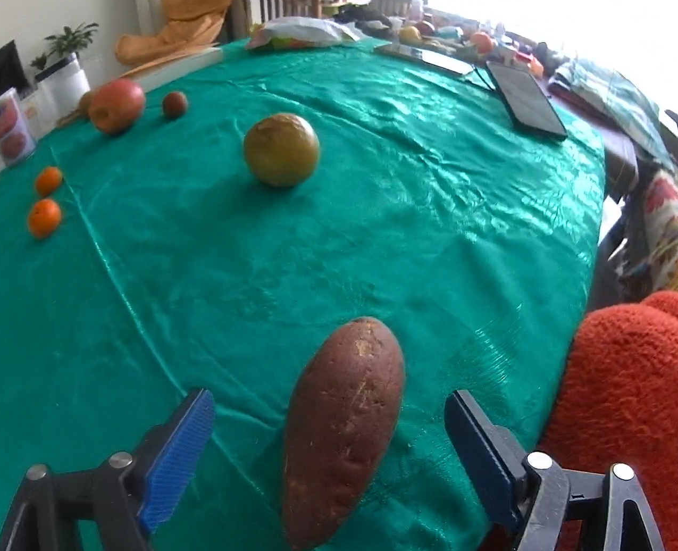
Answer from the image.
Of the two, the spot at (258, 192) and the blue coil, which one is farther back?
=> can't see any blue coil
Point to a smooth round greenish-yellow fruit.
=> (282, 149)
Camera distance of the sweet potato? A rough figure will do. Spell it out.
=> nine centimetres
Give the pixel coordinates of the red apple.
=> (117, 106)
Quick one: depth of the spot at (373, 157)? A rough figure will do. Spell it out.
=> twenty-four centimetres
How far into the scene is the green cloth @ (439, 217), counting from the camera? A rough figure will do. Spell it out.
=> twenty centimetres
